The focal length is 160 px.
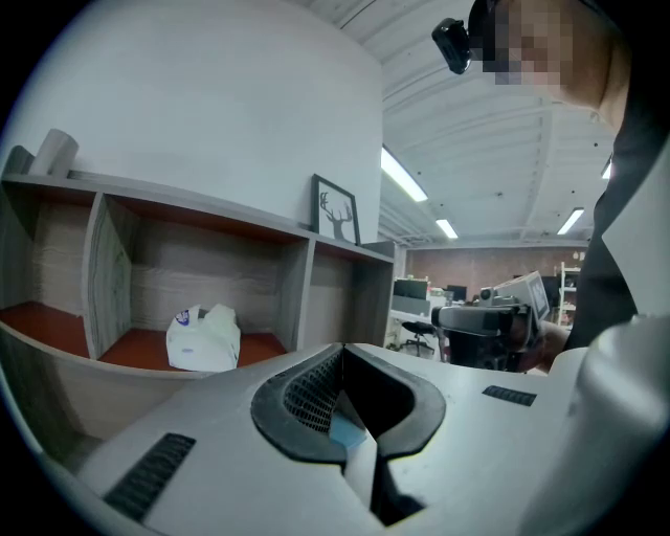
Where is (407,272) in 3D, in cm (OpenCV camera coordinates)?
(216.3, 16.8, 475.6)

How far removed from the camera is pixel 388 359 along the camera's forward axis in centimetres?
8.2

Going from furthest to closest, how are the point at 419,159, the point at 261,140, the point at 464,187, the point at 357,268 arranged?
the point at 464,187, the point at 419,159, the point at 357,268, the point at 261,140

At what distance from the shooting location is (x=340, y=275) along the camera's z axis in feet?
1.523

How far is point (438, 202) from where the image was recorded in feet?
8.792

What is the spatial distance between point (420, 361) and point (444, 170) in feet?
8.933

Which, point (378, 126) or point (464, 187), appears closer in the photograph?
point (378, 126)

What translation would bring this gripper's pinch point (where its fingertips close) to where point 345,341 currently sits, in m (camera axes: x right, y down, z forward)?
(0.014, 0.186, 0.371)

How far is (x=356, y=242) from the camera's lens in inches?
17.01

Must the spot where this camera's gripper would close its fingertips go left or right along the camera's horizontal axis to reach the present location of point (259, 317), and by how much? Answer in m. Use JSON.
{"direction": "left", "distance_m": 0.183}

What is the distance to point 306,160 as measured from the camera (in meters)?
0.374

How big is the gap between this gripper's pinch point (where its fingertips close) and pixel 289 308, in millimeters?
193

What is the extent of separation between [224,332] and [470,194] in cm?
342.6

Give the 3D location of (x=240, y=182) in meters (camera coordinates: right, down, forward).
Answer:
(-0.206, -0.177, 0.277)

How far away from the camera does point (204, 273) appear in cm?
24.8

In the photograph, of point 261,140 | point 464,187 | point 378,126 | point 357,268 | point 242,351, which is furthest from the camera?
point 464,187

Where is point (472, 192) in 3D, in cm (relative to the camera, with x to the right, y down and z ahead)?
(227.3, -128.5, 207.2)

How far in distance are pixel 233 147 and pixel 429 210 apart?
3.641m

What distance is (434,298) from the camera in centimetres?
210.4

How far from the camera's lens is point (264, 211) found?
31.6cm

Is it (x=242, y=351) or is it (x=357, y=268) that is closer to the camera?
(x=242, y=351)

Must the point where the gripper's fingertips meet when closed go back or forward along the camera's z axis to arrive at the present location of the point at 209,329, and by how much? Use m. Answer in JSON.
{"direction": "forward", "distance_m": 0.059}

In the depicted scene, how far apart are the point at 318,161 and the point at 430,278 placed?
15.509 feet

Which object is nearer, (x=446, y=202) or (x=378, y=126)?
(x=378, y=126)

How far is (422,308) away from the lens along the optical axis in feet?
7.072

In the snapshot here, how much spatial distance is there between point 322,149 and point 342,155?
0.081m

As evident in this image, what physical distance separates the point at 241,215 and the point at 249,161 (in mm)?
207
